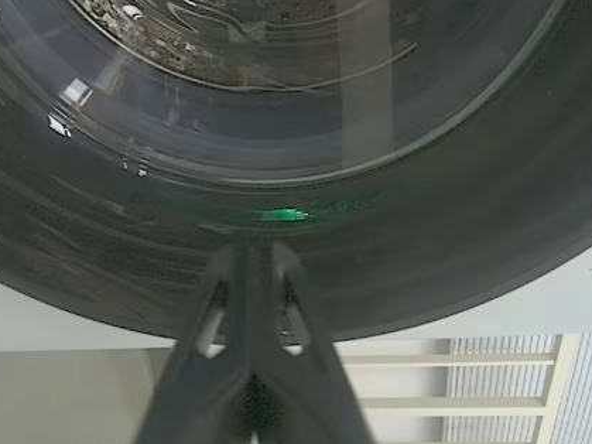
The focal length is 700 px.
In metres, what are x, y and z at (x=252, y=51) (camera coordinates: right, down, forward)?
(-0.024, -0.095, 0.376)

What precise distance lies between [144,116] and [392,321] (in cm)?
17.8

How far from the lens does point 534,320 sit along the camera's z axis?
46.5cm

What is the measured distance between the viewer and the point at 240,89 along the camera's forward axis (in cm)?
38.2

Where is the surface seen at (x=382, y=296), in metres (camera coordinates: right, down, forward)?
(0.047, 0.040, 0.388)

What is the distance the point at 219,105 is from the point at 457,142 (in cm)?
13.0

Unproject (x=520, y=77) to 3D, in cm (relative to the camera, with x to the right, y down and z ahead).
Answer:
(11.0, -7.2, 34.2)

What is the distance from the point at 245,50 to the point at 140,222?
11.2 cm

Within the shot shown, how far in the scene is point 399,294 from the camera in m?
0.387

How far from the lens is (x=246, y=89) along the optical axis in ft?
1.253

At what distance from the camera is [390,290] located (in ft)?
1.270

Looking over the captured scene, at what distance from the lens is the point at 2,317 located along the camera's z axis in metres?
0.474

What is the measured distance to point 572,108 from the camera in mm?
340

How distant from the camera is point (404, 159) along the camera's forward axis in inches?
14.45

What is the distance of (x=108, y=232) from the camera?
0.378 meters

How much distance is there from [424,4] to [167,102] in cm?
14.8

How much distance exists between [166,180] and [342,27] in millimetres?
127

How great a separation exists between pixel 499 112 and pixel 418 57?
5.1 cm
